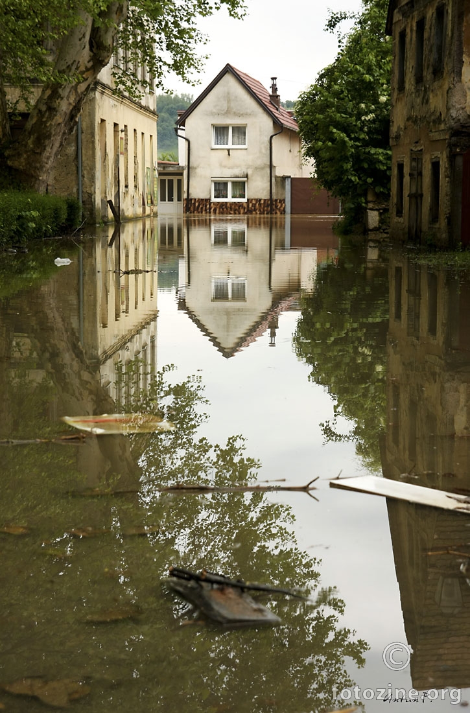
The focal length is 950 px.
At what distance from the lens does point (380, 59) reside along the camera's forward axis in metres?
31.0

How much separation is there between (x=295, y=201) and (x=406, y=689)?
61023 millimetres

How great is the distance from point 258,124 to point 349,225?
32.4 metres

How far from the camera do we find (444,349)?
8352mm

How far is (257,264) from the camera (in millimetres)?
19328

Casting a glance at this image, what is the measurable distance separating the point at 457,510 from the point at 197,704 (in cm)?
194

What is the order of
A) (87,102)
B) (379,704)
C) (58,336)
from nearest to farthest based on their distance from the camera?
1. (379,704)
2. (58,336)
3. (87,102)

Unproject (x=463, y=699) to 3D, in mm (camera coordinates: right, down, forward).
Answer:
(659, 987, 2725)

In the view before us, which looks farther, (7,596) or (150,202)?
(150,202)

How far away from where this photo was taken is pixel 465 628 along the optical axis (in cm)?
314

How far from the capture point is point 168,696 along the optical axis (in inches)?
108

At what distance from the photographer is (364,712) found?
265cm

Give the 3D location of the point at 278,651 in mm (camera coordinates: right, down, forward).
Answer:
(138, 936, 3006)

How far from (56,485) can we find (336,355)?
4104 millimetres

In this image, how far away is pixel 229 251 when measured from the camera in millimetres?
23484

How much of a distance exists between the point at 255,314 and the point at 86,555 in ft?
25.0

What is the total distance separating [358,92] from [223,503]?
27.1 meters

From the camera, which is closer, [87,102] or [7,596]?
[7,596]

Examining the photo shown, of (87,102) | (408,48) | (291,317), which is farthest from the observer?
(87,102)

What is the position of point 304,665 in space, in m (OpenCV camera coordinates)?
(0.22, 0.96, 2.94)

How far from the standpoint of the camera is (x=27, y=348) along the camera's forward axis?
827cm

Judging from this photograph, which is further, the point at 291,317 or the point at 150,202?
the point at 150,202

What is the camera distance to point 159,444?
5.38 m
